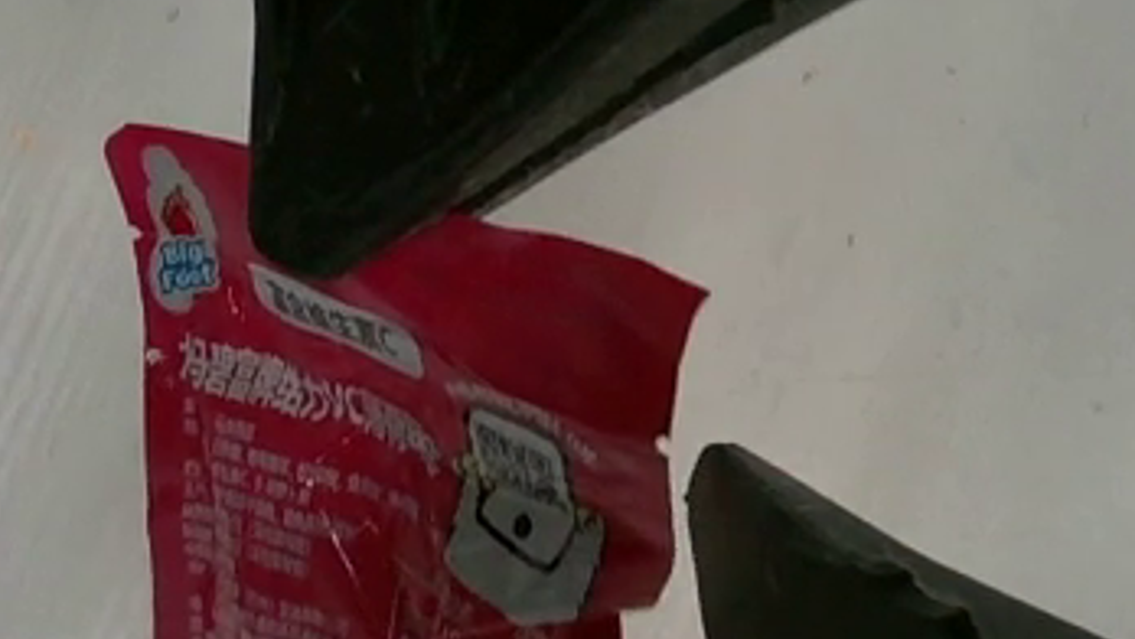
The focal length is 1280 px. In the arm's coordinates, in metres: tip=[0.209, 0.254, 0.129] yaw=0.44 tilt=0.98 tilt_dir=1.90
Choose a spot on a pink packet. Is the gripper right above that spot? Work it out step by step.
Pink packet: pixel (409, 516)
Where the gripper would land: (322, 472)
Error right in the image ≈ 0.010 m
Error up in the image ≈ -0.005 m
Image right, in the arm's axes = (cos(yaw), sin(yaw)) = (cos(0.44), sin(0.44)) = (0.905, 0.426)
Image up, in the arm's axes = (-sin(yaw), cos(yaw)) = (-0.426, 0.905)
Move = error right × image right + error up × image up = 0.010 × (0.905, 0.426) + (-0.005) × (-0.426, 0.905) = (0.011, 0.000) m
Target = tip + move = (0.209, 0.254) + (0.011, 0.000) = (0.220, 0.254) m
Length of the move = √(0.011² + 0.000²) = 0.011 m
Lined up (within 0.02 m)? 0.011 < 0.02, so yes
